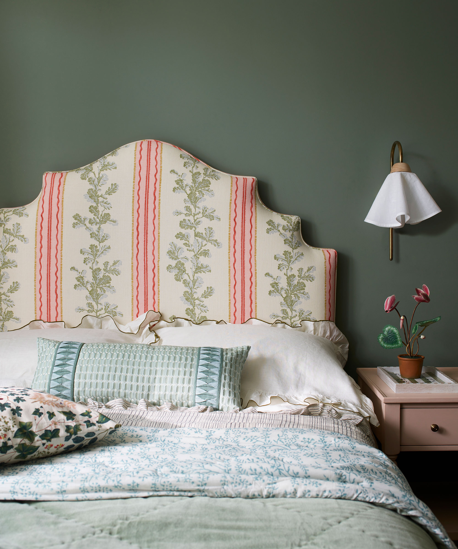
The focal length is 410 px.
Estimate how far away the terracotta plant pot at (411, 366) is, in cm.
168.7
